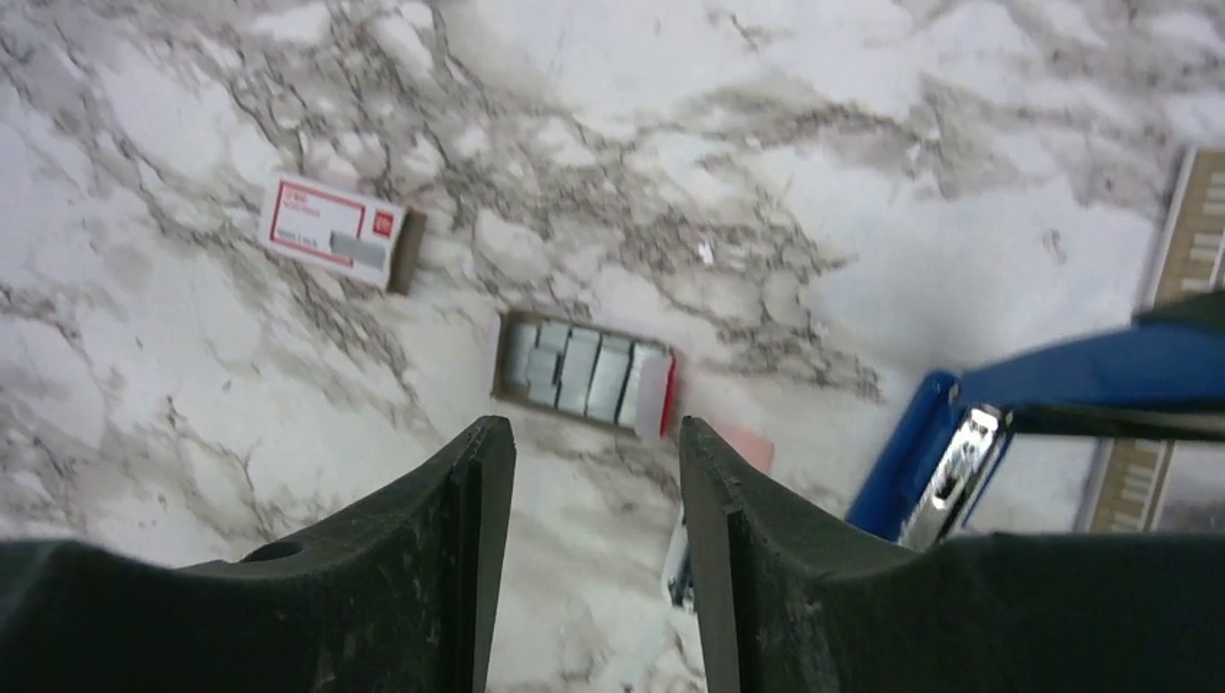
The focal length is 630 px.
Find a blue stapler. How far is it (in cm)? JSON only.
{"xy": [1124, 383], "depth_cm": 13.7}
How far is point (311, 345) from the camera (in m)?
0.296
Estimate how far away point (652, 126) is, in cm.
25.5
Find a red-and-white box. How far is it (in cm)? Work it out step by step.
Location: (334, 227)
Edges: (319, 265), (341, 190)
Span in pixels = √((341 − 319)² + (265 − 190)²) = 78 px
Actual span ≈ 3.4 cm
Depth = focal length × actual span / span in pixels = 630 × 3.4 / 78 = 27.5 cm
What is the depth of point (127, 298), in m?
0.315
